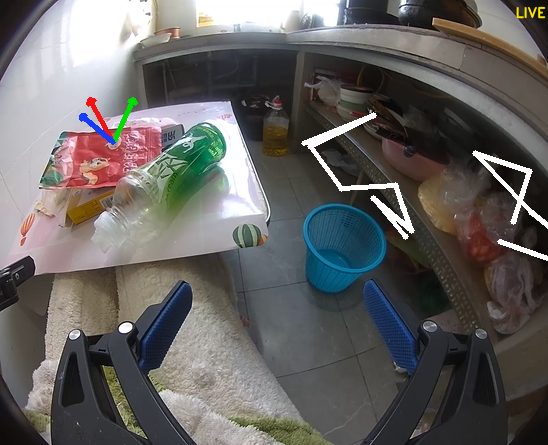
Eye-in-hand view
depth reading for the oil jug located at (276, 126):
1117mm
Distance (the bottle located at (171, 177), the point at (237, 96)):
1475mm
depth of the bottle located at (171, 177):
209mm
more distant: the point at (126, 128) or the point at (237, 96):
The point at (237, 96)
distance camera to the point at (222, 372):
157mm
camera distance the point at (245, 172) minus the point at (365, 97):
-398mm
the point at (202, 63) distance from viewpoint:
1121mm
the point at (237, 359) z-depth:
176mm
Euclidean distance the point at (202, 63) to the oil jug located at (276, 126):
816mm
